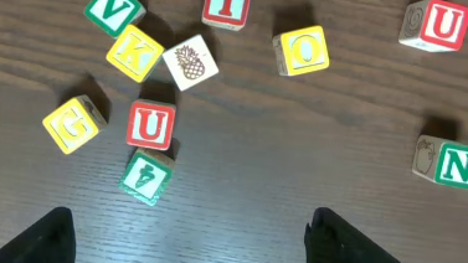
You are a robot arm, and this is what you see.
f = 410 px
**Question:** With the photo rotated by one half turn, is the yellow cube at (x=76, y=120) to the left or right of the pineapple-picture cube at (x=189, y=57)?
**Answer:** Right.

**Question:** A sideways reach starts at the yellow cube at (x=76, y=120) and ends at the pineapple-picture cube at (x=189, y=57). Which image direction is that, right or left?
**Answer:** Right.

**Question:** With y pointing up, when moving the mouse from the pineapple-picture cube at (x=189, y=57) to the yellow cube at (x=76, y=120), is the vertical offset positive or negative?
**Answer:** Negative.

